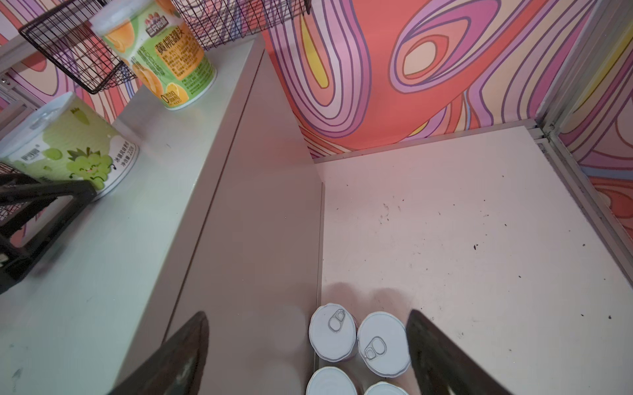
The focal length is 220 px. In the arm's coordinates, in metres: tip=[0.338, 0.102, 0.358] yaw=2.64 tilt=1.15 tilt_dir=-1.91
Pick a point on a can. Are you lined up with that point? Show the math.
Can: at (143, 29)
Going straight down, the gripper lands at: (369, 359)
Error right in the image: about -0.121 m
Error up in the image: about 0.215 m
Image right, in the arm's axes = (cos(yaw), sin(yaw)) = (cos(2.64), sin(2.64)) = (-0.877, 0.481)
Image up, in the arm's axes = (-sin(yaw), cos(yaw)) = (-0.481, -0.877)
Move = error right * image right + error up * image up = -0.121 * (-0.877, 0.481) + 0.215 * (-0.481, -0.877) = (0.003, -0.247) m
Goal = tip + move = (0.338, 0.102) + (0.003, -0.247) = (0.341, -0.145) m
Distance to move = sqrt(0.003^2 + (-0.247)^2) = 0.247 m
Lined up (within 0.02 m)? 0.247 >= 0.02, so no
